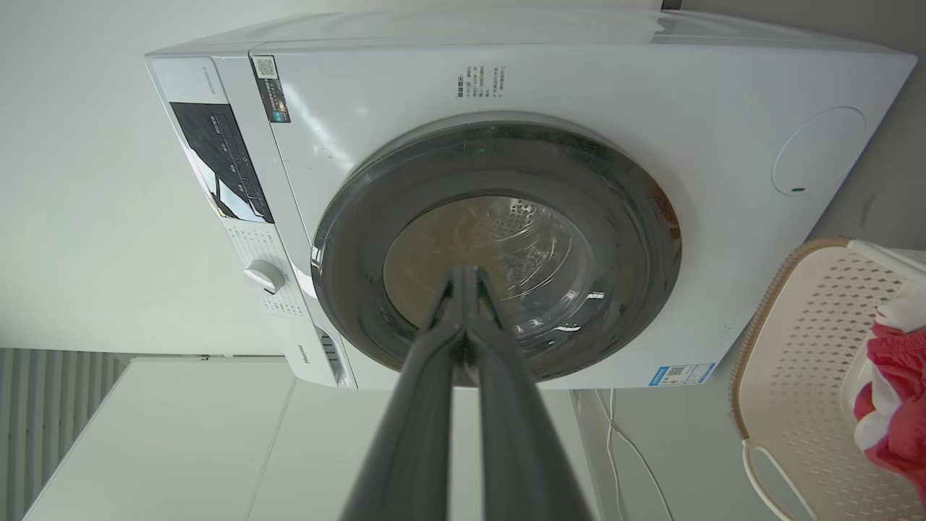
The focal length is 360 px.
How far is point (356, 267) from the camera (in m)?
0.48
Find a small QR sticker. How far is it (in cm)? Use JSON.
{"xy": [265, 66], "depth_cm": 35.9}
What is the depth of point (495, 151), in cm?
35.5
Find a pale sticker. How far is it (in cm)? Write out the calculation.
Pixel: (673, 375)
Edge pixels: (654, 376), (710, 373)
Size in pixels = √((710 - 654)² + (376 - 373)²) = 56 px
Actual size ≈ 11.3 cm
Distance = focal length × actual size / size in pixels = 360 × 11.3 / 56 = 72.6 cm
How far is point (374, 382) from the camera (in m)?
0.70
